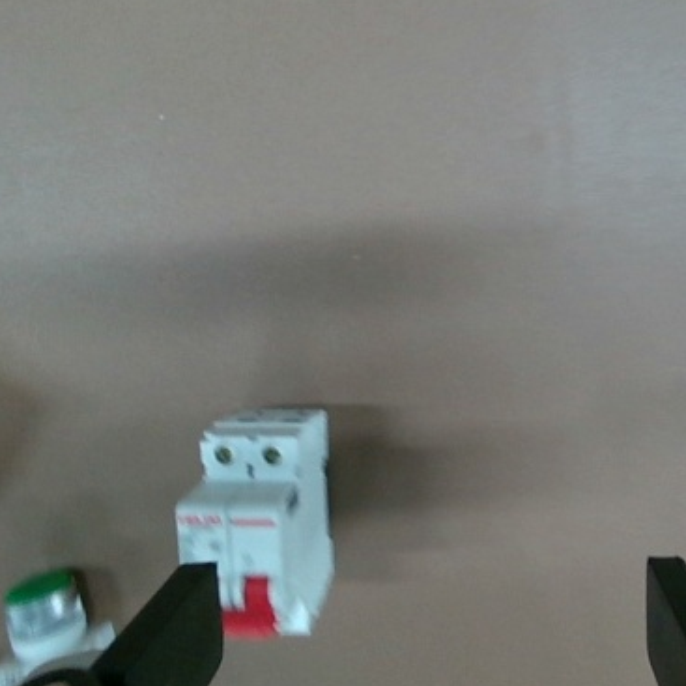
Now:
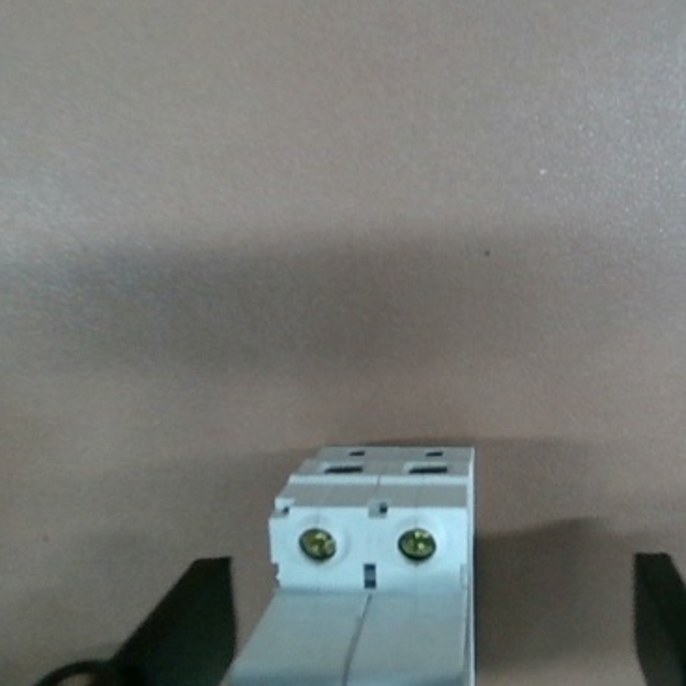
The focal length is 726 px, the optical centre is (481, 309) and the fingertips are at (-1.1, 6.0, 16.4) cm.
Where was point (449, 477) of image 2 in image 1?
[296, 423]
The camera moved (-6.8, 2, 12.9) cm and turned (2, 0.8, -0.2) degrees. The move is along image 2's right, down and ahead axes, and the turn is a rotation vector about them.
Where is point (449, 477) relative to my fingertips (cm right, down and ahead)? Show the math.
In image 1: (296, 423)
Lens distortion: small
Corrected for the turn = (296, 423) rotated by (-2, -0.8, 0.2) degrees = (284, 449)
Parallax in x = 284 - 449 = -165 px
Pixels from centre = 284 - 481 = -197 px
Depth = (focal length * move right - pixels from centre * move ahead) / parallax = (726 * (-6.8) - (-197) * 12.9) / (-165) = (-4936.8 - (-2541.3)) / (-165) = -2395.5 / (-165) = 14.5 cm
Right of the camera = (x - centre x) * depth / focal length = (449 - 481) * 14.5 / 726 = -0.6 cm
Down from the camera = (y - centre y) * depth / focal length = (477 - 309) * 14.5 / 726 = 3.4 cm
Offset = (right, down, depth) - fingertips = (-0.6, 3.4, 14.5) - (-1.1, 6.0, 16.4) = (0.5, -2.6, -1.9) cm
Between the fingers? no
